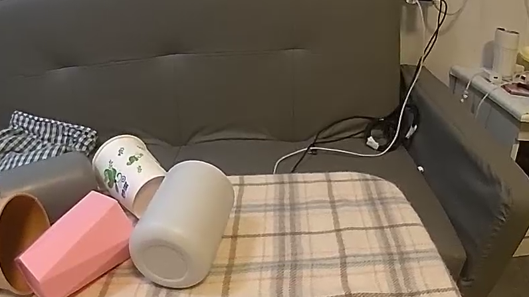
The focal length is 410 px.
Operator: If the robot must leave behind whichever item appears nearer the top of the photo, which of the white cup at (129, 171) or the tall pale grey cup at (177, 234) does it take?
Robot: The tall pale grey cup
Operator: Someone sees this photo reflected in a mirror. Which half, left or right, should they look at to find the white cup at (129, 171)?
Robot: Right
